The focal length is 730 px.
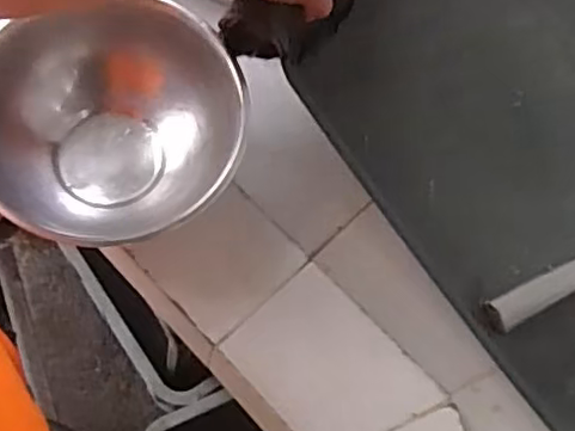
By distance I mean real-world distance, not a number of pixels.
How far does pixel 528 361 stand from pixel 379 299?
12.9 cm

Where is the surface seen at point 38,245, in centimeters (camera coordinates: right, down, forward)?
(-51.4, 6.2, 145.0)

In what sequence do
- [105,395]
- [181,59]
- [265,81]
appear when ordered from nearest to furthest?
[181,59] → [265,81] → [105,395]

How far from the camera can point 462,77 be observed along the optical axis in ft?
2.077

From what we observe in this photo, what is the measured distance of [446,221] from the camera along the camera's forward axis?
662 mm

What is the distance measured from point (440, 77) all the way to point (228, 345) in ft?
0.938

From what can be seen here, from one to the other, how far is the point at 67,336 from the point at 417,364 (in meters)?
0.967

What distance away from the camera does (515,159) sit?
66.8 cm

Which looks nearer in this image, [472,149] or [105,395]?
[472,149]

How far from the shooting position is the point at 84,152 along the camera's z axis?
65.4cm

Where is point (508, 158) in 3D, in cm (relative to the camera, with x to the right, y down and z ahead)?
(18.5, -5.0, 66.5)

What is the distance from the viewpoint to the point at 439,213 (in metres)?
0.661

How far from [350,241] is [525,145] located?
0.554 ft

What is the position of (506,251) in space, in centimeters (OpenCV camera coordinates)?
(18.2, 3.0, 66.7)

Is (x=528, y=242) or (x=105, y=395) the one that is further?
(x=105, y=395)

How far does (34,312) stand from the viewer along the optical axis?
1.432 m

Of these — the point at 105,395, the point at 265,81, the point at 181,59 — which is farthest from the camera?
the point at 105,395

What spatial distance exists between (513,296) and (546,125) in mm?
150

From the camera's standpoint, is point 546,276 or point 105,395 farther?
point 105,395

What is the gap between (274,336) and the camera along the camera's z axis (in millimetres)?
629

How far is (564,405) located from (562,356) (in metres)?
0.039

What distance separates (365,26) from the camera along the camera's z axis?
2.148 ft

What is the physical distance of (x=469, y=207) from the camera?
0.661 metres
